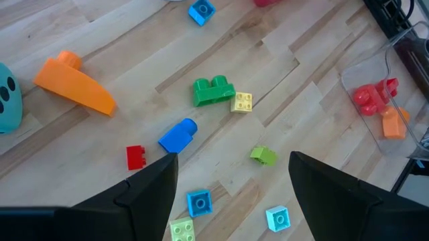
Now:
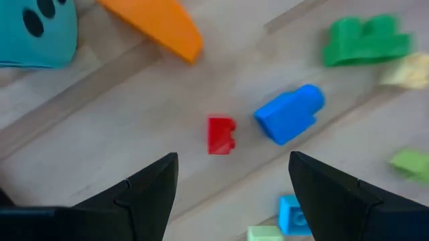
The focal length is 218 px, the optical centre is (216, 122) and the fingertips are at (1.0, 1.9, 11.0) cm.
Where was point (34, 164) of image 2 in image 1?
out of view
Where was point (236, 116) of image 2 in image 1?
[145, 144]
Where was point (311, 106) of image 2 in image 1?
[189, 130]
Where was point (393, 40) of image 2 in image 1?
[225, 88]
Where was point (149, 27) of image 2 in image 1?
[77, 98]
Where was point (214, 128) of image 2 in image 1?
[129, 153]
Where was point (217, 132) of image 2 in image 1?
[132, 156]
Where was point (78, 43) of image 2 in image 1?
[23, 114]
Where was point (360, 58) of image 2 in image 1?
[210, 100]
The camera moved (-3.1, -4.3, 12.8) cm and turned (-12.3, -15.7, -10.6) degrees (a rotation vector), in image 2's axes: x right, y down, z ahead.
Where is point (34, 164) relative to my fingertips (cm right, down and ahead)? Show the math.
Match in image 1: out of view, so can't triangulate
Depth by eye ≈ 21.0 cm
Right of the camera ≈ -17.8 cm
Down from the camera ≈ 4.1 cm
Offset = (right, down, depth) - fingertips = (-17.8, 4.1, 21.0) - (1.0, 1.9, 11.0) = (-18.8, 2.2, 10.0) cm
Between the fingers? no
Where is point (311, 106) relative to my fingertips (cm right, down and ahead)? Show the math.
Match in image 1: (189, 130)
Lens distortion: small
Without the rotation = (189, 130) rotated by (12.3, 15.7, 10.6) degrees = (252, 83)
Parallax in x = 252 - 311 = -59 px
Pixels from centre = 252 - 216 = 36 px
Depth = (focal length · move right - pixels from centre · move ahead) / parallax = (218 · (-3.1) - 36 · 12.8) / (-59) = (-675.8 - 460.8) / (-59) = -1136.6 / (-59) = 19.3 cm
Right of the camera = (x - centre x) · depth / focal length = (311 - 216) · 19.3 / 218 = 8.4 cm
Down from the camera = (y - centre y) · depth / focal length = (106 - 122) · 19.3 / 218 = -1.4 cm
Offset = (right, down, depth) - fingertips = (8.4, -1.4, 19.3) - (1.0, 1.9, 11.0) = (7.4, -3.3, 8.3) cm
Between the fingers? no
